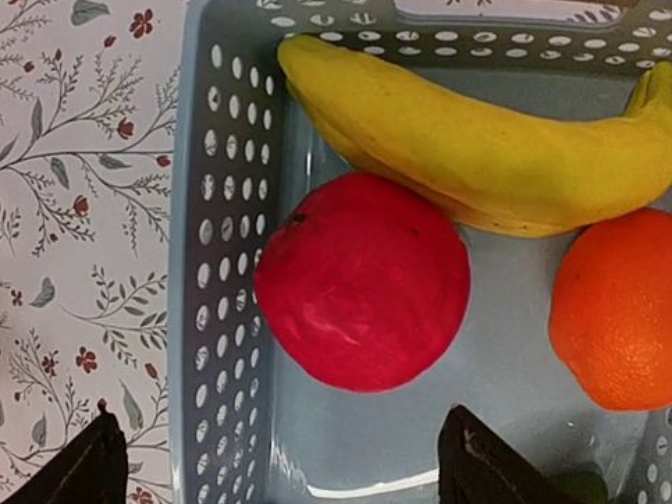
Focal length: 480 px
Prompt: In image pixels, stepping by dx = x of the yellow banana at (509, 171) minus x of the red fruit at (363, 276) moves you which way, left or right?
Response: right

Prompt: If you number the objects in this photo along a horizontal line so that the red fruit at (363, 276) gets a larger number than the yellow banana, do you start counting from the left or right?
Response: right

